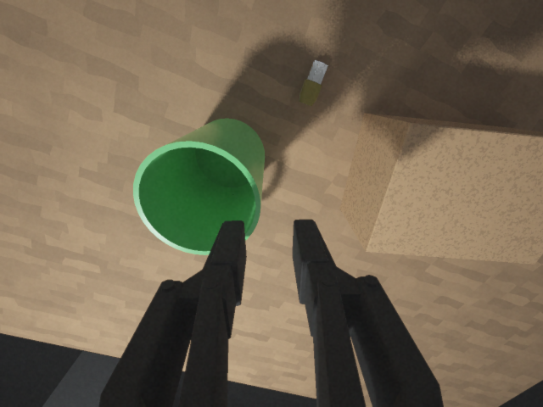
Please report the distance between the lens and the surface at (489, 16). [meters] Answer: Around 0.182 meters.
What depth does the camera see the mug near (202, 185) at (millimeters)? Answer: 218 millimeters or so.
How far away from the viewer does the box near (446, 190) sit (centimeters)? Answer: 16.2 centimeters.
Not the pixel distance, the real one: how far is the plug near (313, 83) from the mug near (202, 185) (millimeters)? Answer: Approximately 135 millimeters.
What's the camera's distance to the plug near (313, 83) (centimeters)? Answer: It's 19.1 centimeters away.
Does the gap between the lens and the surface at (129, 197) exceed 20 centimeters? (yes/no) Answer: yes
